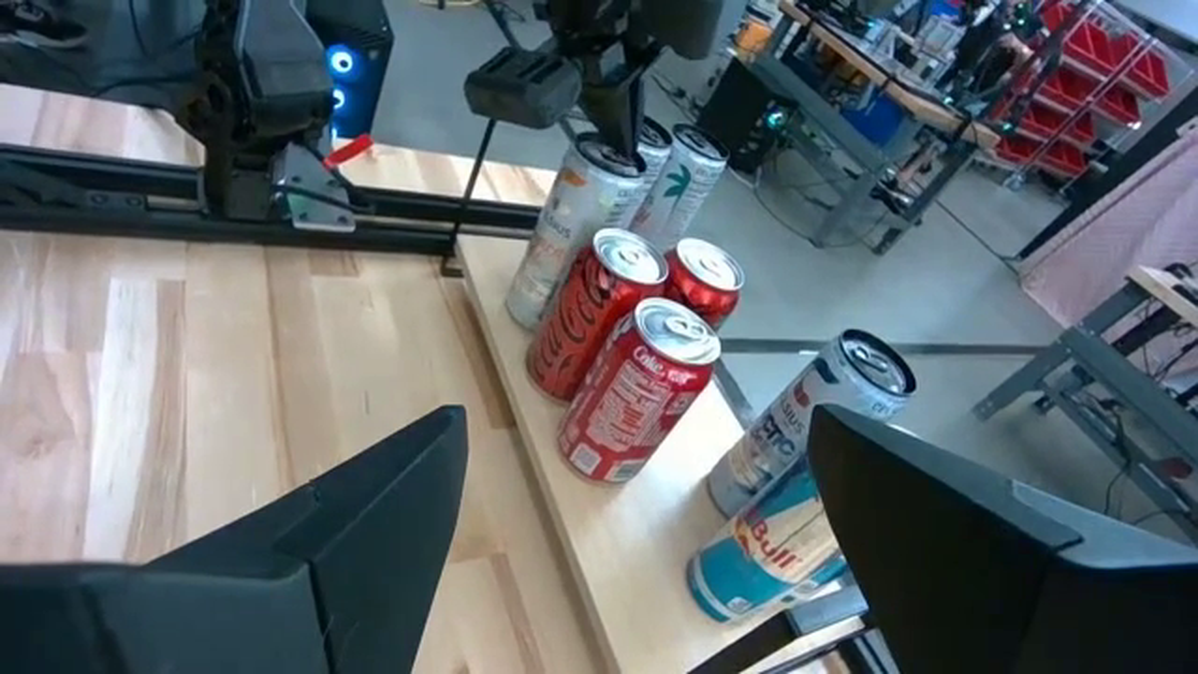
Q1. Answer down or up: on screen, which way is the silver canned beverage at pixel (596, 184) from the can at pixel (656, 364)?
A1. up

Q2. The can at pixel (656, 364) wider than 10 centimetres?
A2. nope

